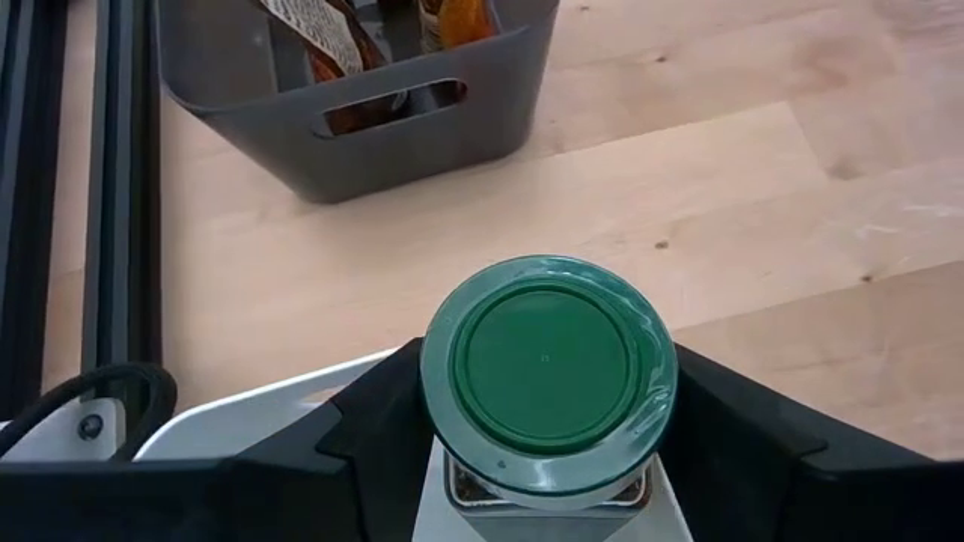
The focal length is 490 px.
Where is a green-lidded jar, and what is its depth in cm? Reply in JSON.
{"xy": [550, 354], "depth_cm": 8.4}
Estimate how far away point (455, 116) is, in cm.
19.0
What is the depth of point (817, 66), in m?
0.237
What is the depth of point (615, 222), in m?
0.218
